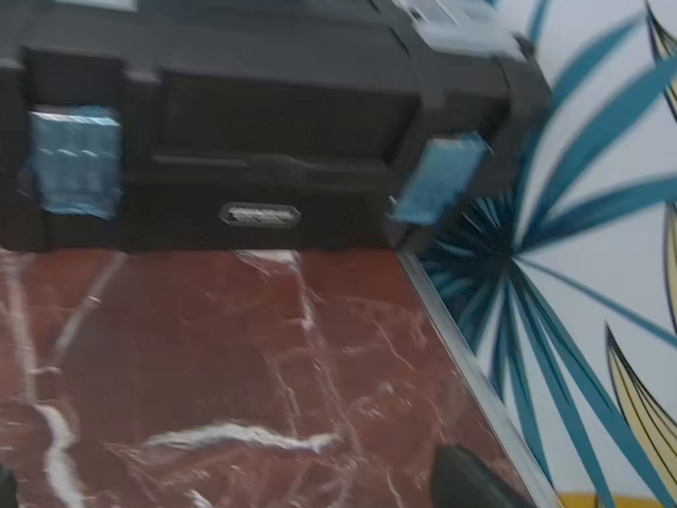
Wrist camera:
Is it the case that the black toolbox at (217, 109) lies farther from the camera than the surface at (395, 130)? (Y/N)
N.
The surface at (246, 295) — depth in cm?
35.3
Depth of the surface at (206, 121) from the viewer in cm?
24.6
What is the direct line distance between the black toolbox at (217, 109) and the surface at (246, 295) in cm?
15.6
Tell me how far into the scene the surface at (151, 438) sits, measured from the camera. Measure in cm.
26.4
Tell me the distance from the viewpoint to the surface at (434, 256). Measure in cm.
50.9
